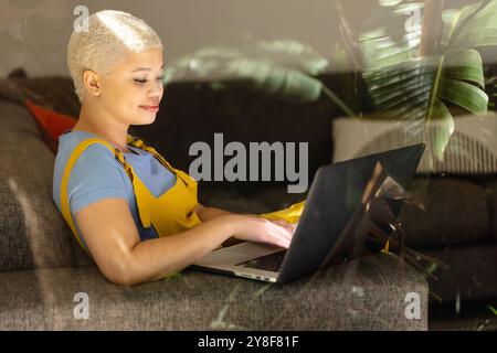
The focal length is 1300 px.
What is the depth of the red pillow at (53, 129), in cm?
297.7
